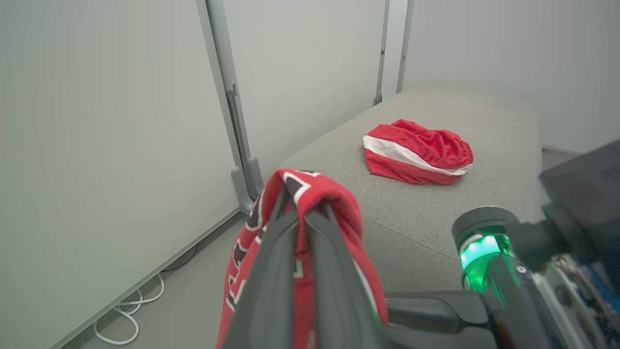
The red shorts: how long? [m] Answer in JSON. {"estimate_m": 0.226}
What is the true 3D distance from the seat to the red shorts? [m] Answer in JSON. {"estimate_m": 0.367}
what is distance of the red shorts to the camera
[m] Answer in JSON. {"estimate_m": 0.465}
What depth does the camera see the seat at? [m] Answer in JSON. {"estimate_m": 0.667}
